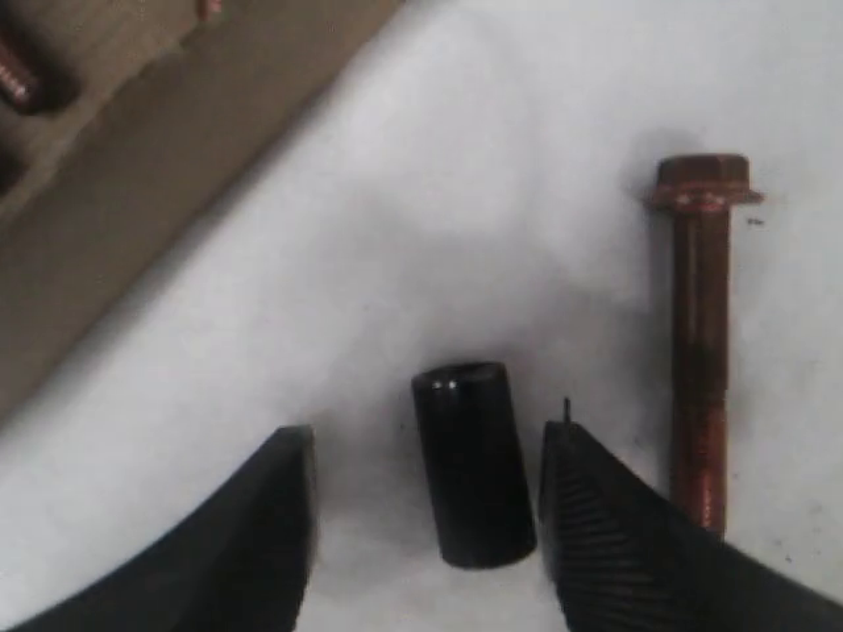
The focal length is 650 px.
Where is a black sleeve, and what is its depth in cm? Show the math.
Pixel: (473, 460)
Endpoints: (425, 475), (521, 457)
Size in the image = √((521 - 425)² + (475 - 457)²) = 98 px
Real size ≈ 1.8 cm
Depth = focal length · real size / size in the image = 650 · 1.8 / 98 = 11.9 cm
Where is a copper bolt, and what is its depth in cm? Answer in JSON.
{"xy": [696, 356], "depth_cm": 12.6}
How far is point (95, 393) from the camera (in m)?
0.124
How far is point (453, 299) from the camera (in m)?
0.129
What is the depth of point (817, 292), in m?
0.135
